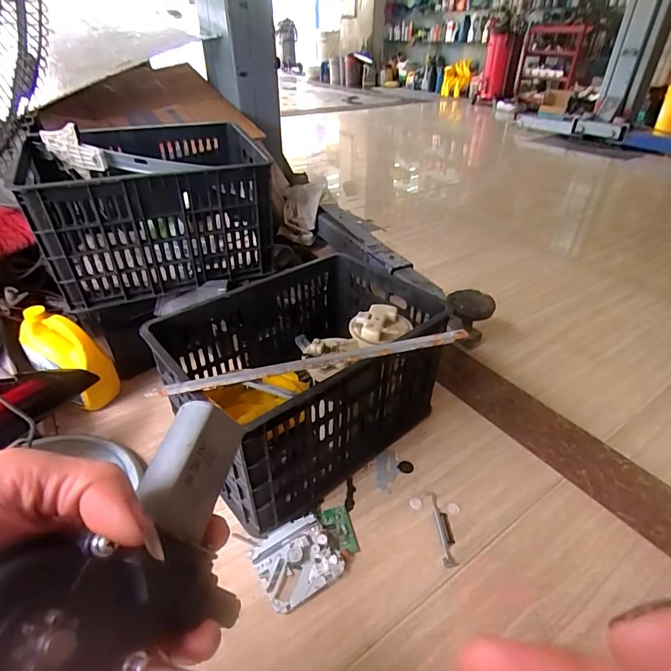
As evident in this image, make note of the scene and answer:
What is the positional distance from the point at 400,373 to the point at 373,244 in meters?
0.773

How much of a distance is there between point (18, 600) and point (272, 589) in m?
0.593

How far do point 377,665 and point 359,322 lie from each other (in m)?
0.519

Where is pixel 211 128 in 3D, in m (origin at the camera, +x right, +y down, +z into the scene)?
(-0.305, -0.511, 1.036)

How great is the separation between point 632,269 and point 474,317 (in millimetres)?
915

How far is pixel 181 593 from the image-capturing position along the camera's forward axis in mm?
183

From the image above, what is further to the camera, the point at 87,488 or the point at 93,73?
the point at 93,73

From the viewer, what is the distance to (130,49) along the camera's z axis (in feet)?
3.955

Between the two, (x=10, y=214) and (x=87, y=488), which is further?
(x=10, y=214)

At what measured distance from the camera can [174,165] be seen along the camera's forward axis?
0.843m

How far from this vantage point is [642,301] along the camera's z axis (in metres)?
1.382

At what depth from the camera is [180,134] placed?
1.023 metres

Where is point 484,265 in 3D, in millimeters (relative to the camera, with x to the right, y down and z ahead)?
(564, -266, 1586)

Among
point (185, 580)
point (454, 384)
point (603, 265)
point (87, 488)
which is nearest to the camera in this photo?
point (87, 488)

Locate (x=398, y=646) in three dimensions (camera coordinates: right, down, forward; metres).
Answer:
(0.089, 0.438, 0.592)

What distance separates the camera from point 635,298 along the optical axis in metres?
1.397

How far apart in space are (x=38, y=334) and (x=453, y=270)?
1280 mm

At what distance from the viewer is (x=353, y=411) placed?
0.744 m

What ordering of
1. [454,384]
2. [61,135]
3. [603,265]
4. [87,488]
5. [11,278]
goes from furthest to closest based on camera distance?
[603,265], [11,278], [454,384], [61,135], [87,488]

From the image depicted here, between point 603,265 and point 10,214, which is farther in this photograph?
point 603,265

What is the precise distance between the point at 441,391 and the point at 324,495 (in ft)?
1.271

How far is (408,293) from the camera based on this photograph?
865 millimetres

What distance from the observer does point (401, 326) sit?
799 millimetres
